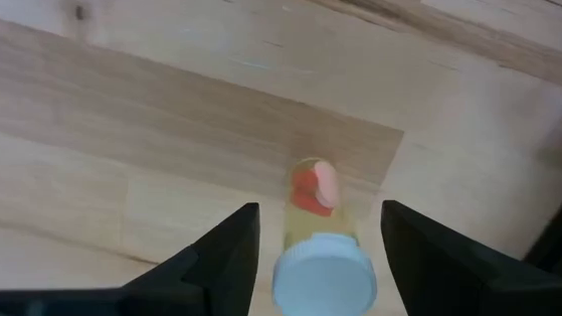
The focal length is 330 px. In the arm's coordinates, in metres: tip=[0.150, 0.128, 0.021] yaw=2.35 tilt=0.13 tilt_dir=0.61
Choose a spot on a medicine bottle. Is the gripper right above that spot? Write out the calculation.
Medicine bottle: at (319, 248)
Where the gripper would land: (329, 218)
Error right in the picture ≈ -0.006 m
Error up in the picture ≈ 0.013 m, ignoring height (the point only appears below the landing spot because of the viewpoint)
Picture right, in the arm's axes = (cos(yaw), sin(yaw)) = (cos(2.35), sin(2.35)) = (-0.703, 0.711)
Picture up, in the arm's axes = (-sin(yaw), cos(yaw)) = (-0.711, -0.703)
Move = error right * picture right + error up * picture up = -0.006 * (-0.703, 0.711) + 0.013 * (-0.711, -0.703) = (-0.005, -0.013) m
Target = tip + move = (0.150, 0.128) + (-0.005, -0.013) = (0.145, 0.115) m
Distance to move = sqrt((-0.005)^2 + (-0.013)^2) = 0.014 m
Lined up (within 0.02 m)? 0.014 < 0.02, so yes
